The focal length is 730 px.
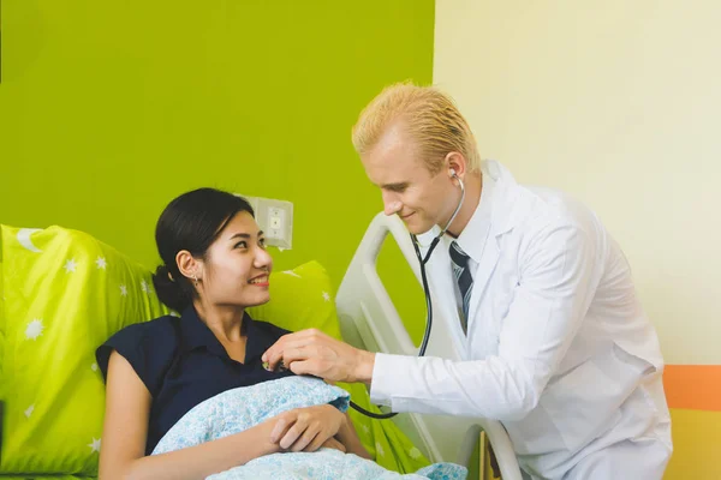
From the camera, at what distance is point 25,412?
133 centimetres

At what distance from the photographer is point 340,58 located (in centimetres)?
251

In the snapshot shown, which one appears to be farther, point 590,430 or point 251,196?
point 251,196

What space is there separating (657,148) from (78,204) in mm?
1584

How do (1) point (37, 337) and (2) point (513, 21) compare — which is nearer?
(1) point (37, 337)

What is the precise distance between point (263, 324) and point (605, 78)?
4.38 ft

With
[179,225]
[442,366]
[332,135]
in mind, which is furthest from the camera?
[332,135]

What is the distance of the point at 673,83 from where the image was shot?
2.07 m

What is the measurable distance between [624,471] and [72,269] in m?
1.16

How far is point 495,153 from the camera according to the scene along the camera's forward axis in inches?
102

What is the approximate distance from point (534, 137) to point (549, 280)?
4.05ft

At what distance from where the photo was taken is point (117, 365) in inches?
53.4

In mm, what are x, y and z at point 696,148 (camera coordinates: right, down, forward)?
(911, -249, 1990)

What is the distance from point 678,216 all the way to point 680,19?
565 millimetres

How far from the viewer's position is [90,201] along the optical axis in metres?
1.88

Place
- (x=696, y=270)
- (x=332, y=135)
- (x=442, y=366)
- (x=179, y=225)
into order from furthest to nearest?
1. (x=332, y=135)
2. (x=696, y=270)
3. (x=179, y=225)
4. (x=442, y=366)

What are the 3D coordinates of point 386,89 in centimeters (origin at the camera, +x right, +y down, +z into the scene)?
(6, -32, 157)

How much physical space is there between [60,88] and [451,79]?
148 centimetres

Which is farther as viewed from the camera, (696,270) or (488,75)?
(488,75)

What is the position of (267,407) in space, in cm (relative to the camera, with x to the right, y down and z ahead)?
(-17, 30, 131)

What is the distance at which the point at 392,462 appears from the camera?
1.70 meters

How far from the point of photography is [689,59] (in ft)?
6.70

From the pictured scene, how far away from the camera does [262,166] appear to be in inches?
87.6
